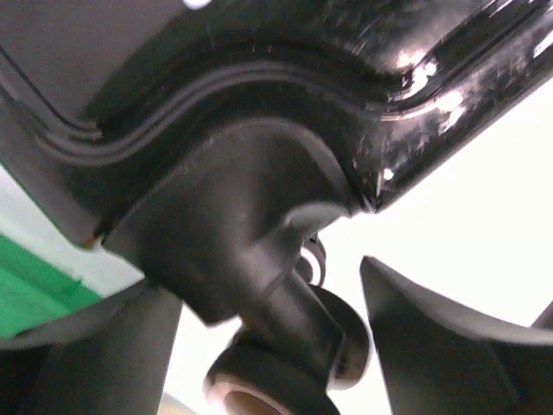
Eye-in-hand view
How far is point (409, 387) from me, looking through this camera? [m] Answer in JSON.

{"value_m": 0.079}

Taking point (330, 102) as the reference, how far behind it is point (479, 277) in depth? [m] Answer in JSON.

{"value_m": 0.233}

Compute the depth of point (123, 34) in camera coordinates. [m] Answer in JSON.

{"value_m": 0.077}

